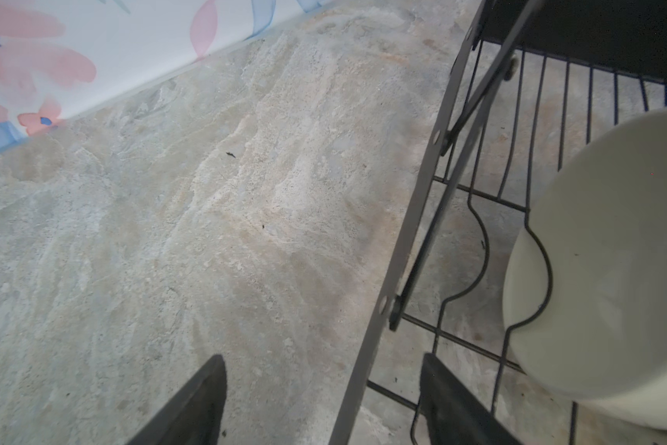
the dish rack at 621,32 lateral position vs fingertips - right: 19 cm
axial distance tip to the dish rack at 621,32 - 14 cm
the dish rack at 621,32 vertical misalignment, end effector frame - up: 11 cm
